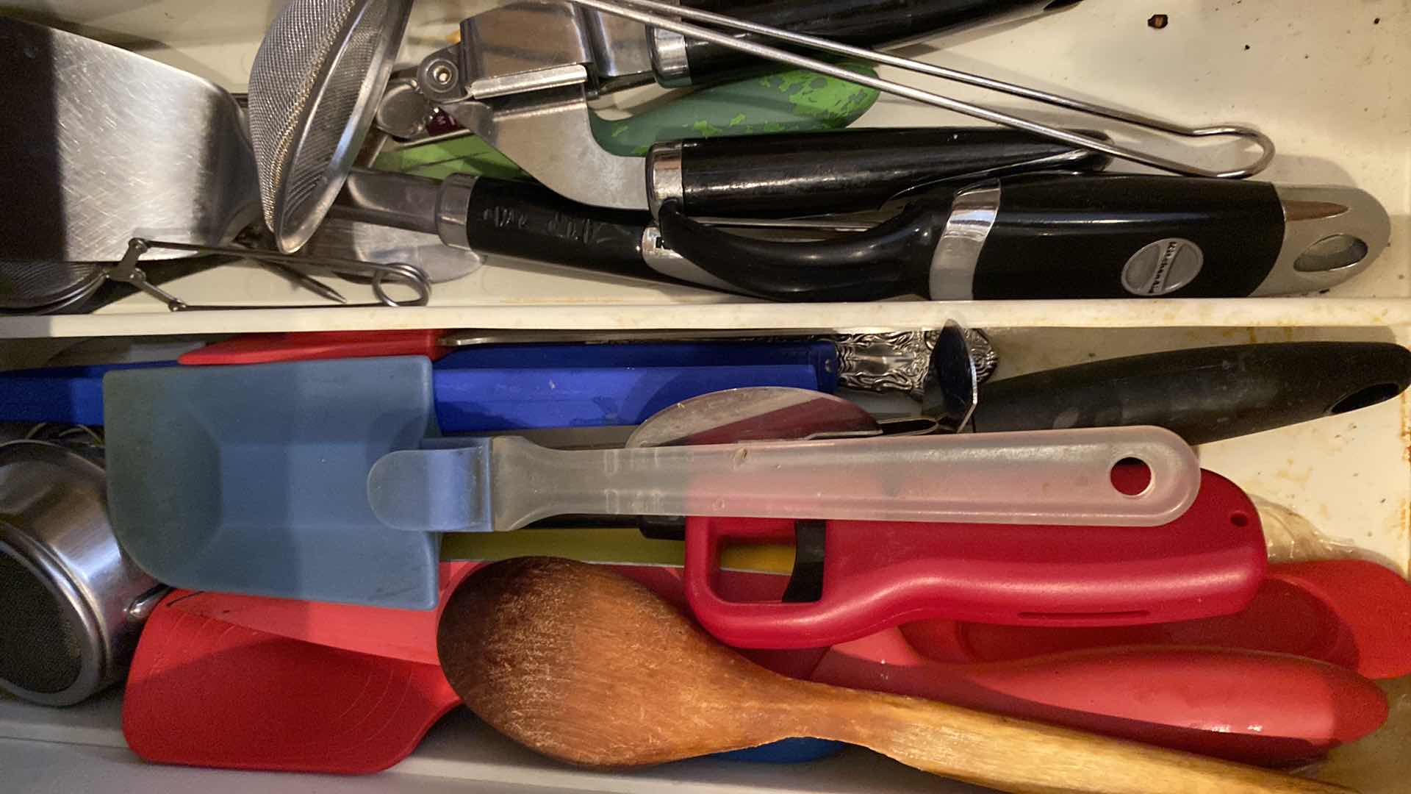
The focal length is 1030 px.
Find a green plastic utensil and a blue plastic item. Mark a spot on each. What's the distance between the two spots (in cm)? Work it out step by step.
Green plastic utensil: pixel (676, 123), depth ~ 27.0 cm
Blue plastic item: pixel (508, 381), depth ~ 26.5 cm
Offset across the image ~ 8.1 cm
Depth offset = 27.0 - 26.5 = 0.5 cm
Total distance = sqrt(offset across the image**2 + depth offset**2) = sqrt(8.1**2 + 0.5**2) = 8.1 cm
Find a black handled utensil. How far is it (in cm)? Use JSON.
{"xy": [1064, 243], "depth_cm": 23.4}
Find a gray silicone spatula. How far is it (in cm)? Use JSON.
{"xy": [791, 482], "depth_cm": 23.1}
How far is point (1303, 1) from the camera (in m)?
0.259
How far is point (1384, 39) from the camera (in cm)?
25.6
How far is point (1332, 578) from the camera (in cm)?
26.0
